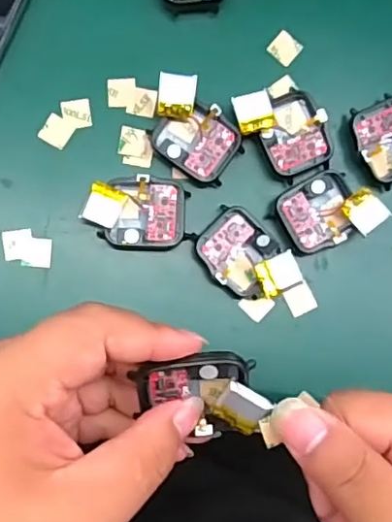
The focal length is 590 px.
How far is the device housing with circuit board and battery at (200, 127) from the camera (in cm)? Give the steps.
Edges: (197, 75), (197, 182)
Physical span ≈ 5.8 cm
Apparent span = 182 - 75 = 107 px
Distance from the camera = focal length * physical span / apparent span = 590 * 5.8 / 107 = 32.0 cm
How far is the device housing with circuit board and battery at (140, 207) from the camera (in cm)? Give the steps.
Edges: (80, 214), (185, 214)
Physical span ≈ 5.6 cm
Apparent span = 185 - 80 = 105 px
Distance from the camera = focal length * physical span / apparent span = 590 * 5.6 / 105 = 31.5 cm
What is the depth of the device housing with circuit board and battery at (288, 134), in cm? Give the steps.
Edges: (236, 120), (327, 120)
Physical span ≈ 5.0 cm
Apparent span = 327 - 236 = 91 px
Distance from the camera = focal length * physical span / apparent span = 590 * 5.0 / 91 = 32.4 cm
